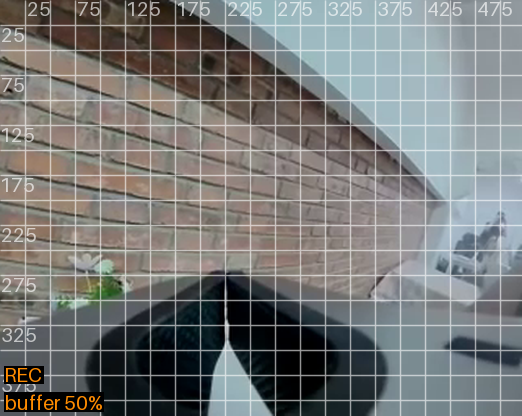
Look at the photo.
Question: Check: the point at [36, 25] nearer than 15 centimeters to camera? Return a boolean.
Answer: False

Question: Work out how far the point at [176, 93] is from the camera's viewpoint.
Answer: Roughly 43.9 centimeters.

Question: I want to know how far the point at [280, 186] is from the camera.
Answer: Roughly 74.5 centimeters.

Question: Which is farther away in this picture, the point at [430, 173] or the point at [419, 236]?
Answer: The point at [419, 236].

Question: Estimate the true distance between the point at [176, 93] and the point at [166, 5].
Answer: Roughly 18.4 centimeters.

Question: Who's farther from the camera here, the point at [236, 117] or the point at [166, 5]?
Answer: The point at [236, 117].

